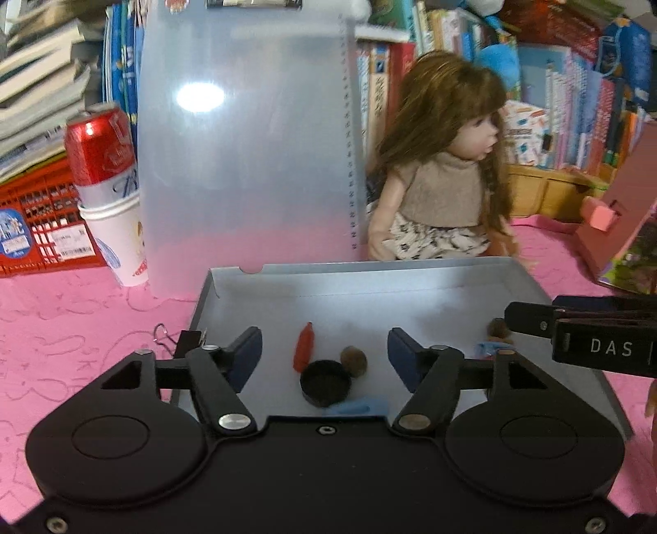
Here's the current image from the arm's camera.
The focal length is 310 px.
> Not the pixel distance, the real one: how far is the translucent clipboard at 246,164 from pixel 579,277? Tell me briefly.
The Euclidean distance from the translucent clipboard at 246,164 to pixel 579,277 measures 43.4cm.
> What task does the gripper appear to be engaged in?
The gripper appears to be positioned to pick up or sort small objects in a grey tray.
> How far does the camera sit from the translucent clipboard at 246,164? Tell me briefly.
The estimated depth of the translucent clipboard at 246,164 from the camera is 27.5cm.
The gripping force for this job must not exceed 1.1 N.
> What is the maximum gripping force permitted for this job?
1.1 N
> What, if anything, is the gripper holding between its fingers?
The gripper does not appear to be holding anything.
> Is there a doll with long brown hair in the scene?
Yes, a doll with long brown hair is visible.
